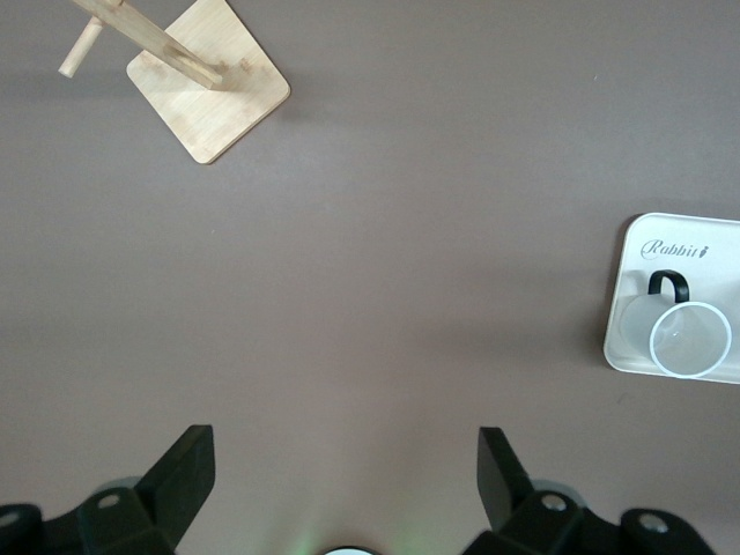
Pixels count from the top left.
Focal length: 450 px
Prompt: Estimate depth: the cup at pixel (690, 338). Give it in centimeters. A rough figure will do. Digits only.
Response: 58

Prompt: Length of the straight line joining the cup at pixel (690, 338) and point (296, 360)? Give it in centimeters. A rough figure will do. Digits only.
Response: 53

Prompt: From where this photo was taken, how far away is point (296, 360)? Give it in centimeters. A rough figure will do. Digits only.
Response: 65

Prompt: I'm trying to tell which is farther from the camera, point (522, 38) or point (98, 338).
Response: point (98, 338)

